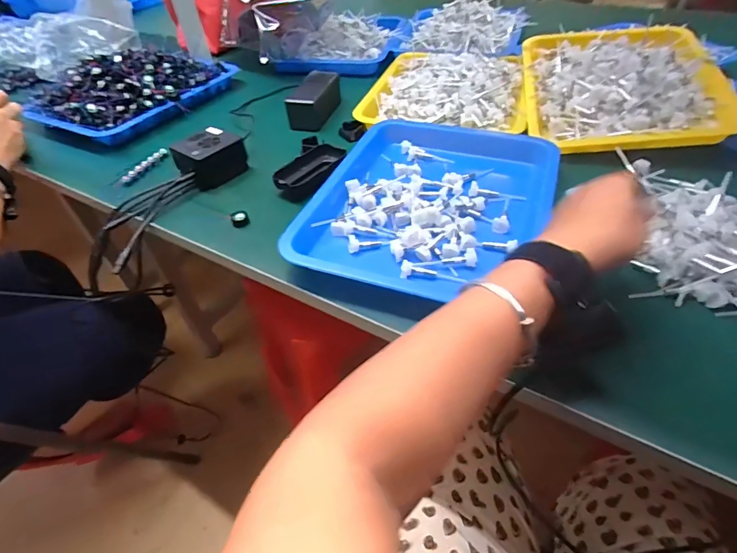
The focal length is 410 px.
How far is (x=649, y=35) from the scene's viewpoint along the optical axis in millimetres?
612

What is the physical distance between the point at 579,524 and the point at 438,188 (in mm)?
450

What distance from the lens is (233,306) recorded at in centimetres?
114.3

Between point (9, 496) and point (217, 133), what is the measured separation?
105.3 centimetres

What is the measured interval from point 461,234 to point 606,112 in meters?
0.306

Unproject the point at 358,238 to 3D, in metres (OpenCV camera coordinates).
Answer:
(-0.012, -0.043, 0.475)

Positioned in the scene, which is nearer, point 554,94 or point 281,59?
point 554,94

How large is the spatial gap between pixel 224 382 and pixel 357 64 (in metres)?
1.015

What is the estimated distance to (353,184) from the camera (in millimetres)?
518

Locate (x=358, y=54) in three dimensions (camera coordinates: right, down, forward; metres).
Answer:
(-0.020, -0.461, 0.862)

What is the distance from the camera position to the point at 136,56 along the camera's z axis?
770 mm

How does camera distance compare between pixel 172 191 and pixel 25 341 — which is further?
pixel 25 341

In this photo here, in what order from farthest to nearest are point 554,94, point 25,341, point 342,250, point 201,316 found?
point 201,316 > point 25,341 > point 554,94 > point 342,250

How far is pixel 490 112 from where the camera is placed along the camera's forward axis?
2.062ft

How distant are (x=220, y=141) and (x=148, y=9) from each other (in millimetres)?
1047

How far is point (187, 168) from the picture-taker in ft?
1.899

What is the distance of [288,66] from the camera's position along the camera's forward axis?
2.789ft

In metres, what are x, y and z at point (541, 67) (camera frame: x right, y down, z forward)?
(0.272, -0.329, 0.651)

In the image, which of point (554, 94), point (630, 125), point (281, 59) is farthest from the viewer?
point (281, 59)

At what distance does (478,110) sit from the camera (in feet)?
2.053

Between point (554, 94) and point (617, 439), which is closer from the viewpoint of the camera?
point (617, 439)

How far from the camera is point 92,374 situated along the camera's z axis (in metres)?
0.763

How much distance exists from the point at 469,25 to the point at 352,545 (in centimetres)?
95.7
